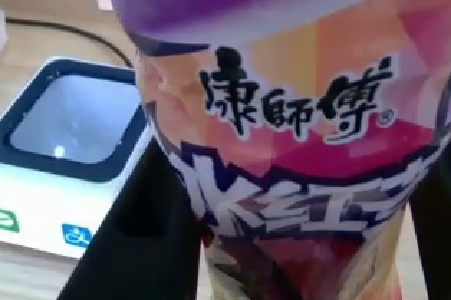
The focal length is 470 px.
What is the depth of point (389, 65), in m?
0.06
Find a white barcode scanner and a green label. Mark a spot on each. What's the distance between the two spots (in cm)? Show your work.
White barcode scanner: at (46, 170), depth ≈ 26.2 cm
Green label: at (5, 220), depth ≈ 27.5 cm
Difference in the image plane ≈ 4.3 cm
Depth difference = 27.5 - 26.2 = 1.3 cm
Straight-line distance = sqrt(difference in the image plane^2 + depth difference^2) = sqrt(4.3^2 + 1.3^2) = 4.5 cm
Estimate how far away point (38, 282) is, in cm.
27.5
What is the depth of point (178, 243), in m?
0.08
